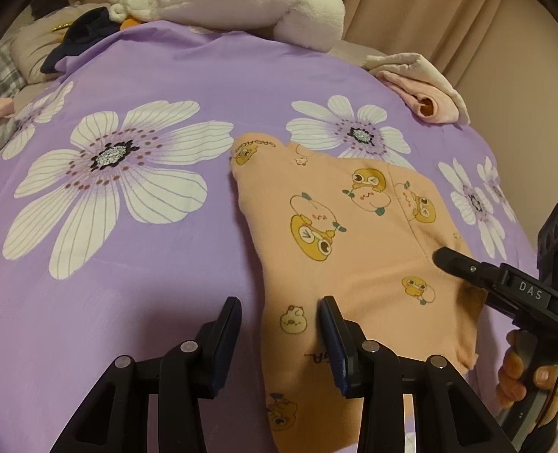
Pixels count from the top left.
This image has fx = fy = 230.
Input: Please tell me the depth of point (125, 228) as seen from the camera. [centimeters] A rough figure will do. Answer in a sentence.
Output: Measured from the camera, point (125, 228) is 14 cm away.
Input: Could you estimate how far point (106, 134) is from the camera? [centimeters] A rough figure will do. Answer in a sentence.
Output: In camera coordinates, point (106, 134) has a depth of 20 cm.
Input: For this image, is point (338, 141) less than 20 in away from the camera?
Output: Yes
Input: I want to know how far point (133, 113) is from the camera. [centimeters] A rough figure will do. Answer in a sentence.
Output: Point (133, 113) is at a depth of 23 cm.
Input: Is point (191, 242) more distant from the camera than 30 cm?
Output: No
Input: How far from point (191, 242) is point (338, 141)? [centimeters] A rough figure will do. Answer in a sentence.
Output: The Euclidean distance from point (338, 141) to point (191, 242) measures 24 cm.
